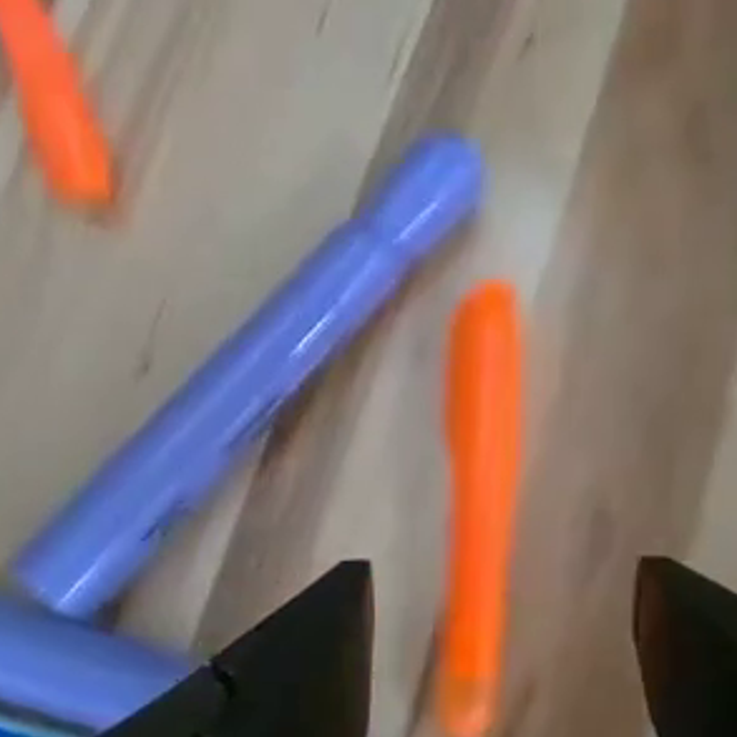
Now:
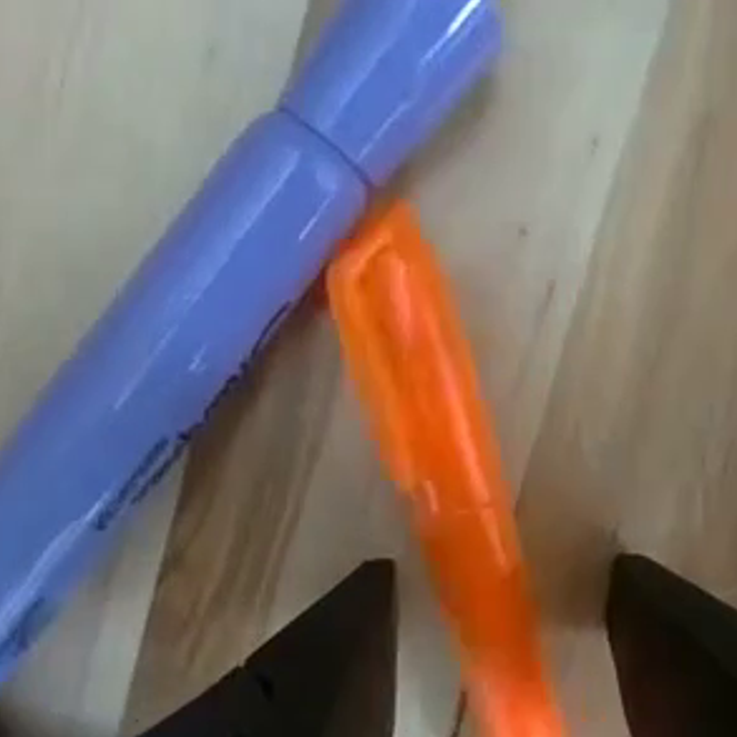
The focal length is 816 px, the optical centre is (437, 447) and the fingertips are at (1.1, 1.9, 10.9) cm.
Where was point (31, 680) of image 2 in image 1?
[155, 571]
